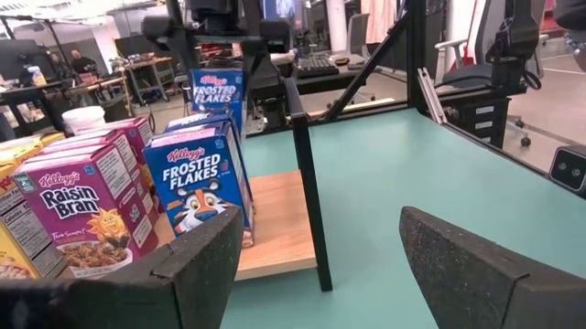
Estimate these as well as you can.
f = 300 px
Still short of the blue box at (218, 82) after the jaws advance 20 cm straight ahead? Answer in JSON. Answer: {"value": true}
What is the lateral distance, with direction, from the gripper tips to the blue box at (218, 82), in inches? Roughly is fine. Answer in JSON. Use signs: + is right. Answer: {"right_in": -4}
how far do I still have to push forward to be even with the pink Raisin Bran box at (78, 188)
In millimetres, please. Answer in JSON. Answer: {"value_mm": 140}
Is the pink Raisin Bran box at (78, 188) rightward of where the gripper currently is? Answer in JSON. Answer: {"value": false}
